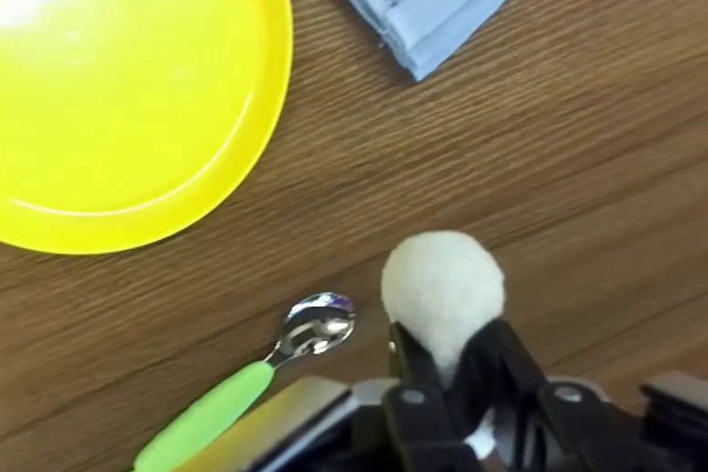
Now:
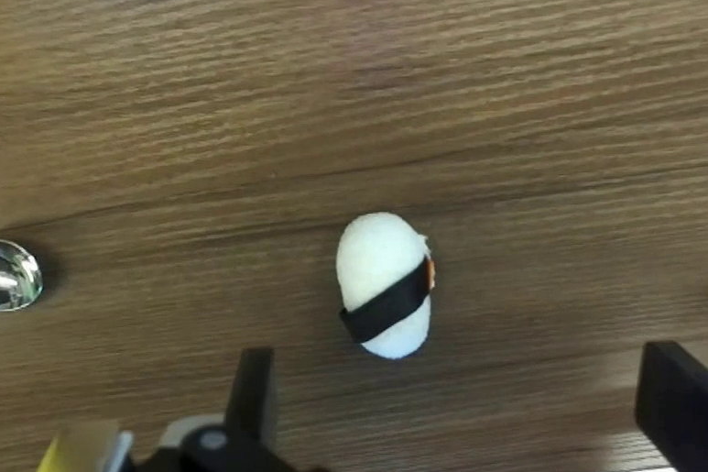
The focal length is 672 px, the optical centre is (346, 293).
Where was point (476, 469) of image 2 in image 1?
hidden
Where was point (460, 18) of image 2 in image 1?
[630, 47]
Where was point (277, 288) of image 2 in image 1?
[518, 281]
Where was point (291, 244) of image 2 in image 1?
[526, 244]
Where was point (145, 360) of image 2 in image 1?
hidden
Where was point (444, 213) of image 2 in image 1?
[636, 192]
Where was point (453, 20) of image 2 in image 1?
[626, 49]
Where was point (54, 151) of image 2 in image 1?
[345, 215]
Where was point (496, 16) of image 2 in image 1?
[655, 40]
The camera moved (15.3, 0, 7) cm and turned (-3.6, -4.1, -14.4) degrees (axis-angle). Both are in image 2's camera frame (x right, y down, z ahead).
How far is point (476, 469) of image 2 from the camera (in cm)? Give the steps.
Match in image 1: hidden, so can't triangulate
Estimated depth ≈ 33.4 cm
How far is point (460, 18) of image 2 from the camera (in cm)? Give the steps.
Match in image 1: (630, 47)
Lens distortion: small
Corrected for the turn = (630, 47) rotated by (3.6, 4.1, 14.4) degrees = (757, 78)
Parallax in x = 757 - 460 = 297 px
Pixels from centre = 757 - 346 = 411 px
Depth = (focal length * move right - pixels from centre * move ahead) / parallax = (672 * 15.3 - 411 * 7) / 297 = (10281.6 - 2877) / 297 = 7404.6 / 297 = 24.9 cm
